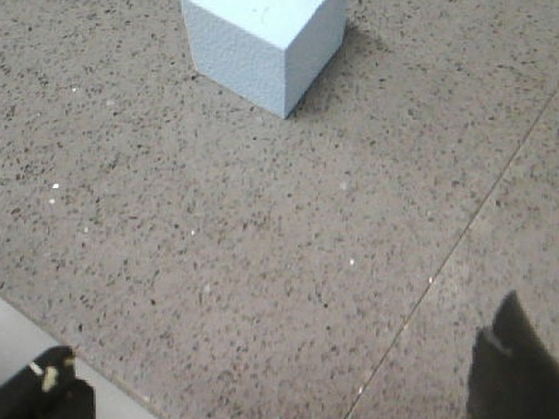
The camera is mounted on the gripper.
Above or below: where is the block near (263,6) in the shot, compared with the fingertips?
Above.
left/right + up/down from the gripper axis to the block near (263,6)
Left by 5 millimeters, up by 60 millimeters.
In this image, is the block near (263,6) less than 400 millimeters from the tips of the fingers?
Yes.
